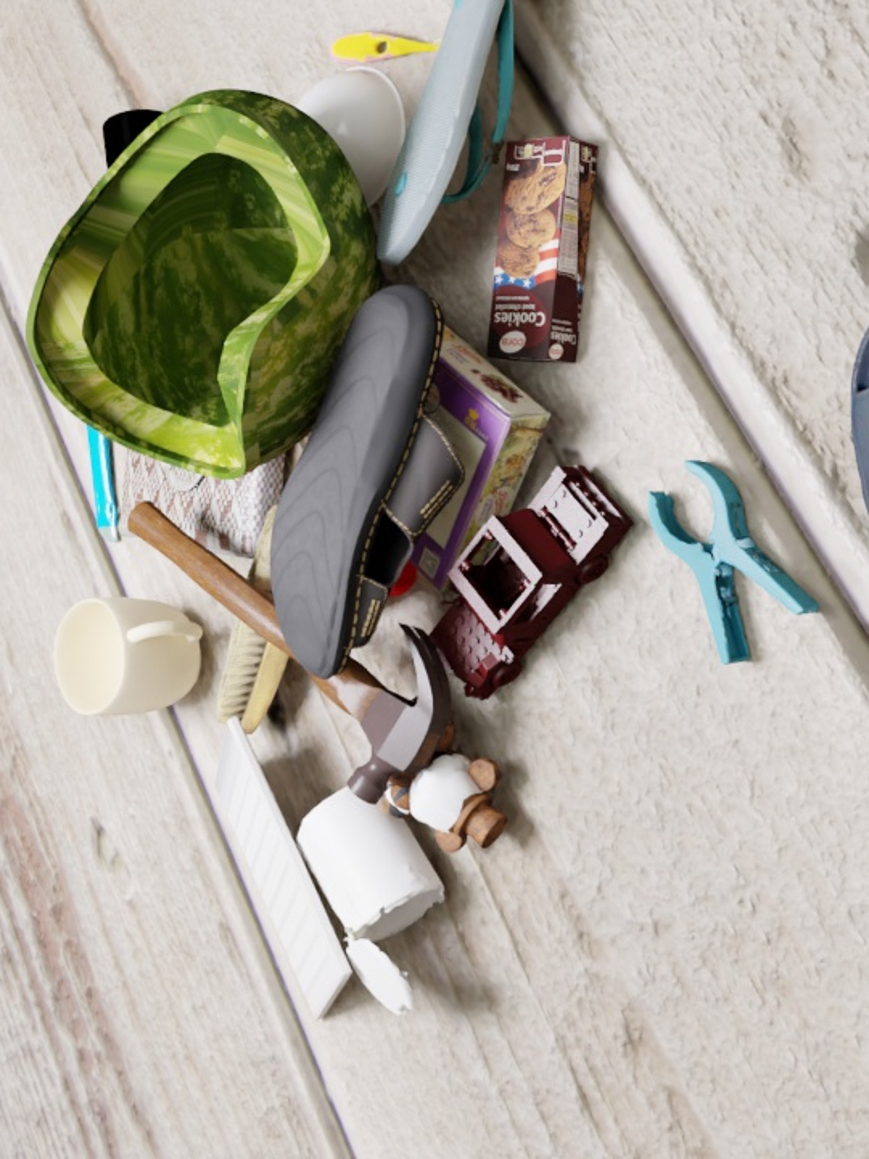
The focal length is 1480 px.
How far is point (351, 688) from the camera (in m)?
1.06
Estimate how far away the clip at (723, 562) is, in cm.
88.2
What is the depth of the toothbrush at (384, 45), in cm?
107.2
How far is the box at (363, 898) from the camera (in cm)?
105.2
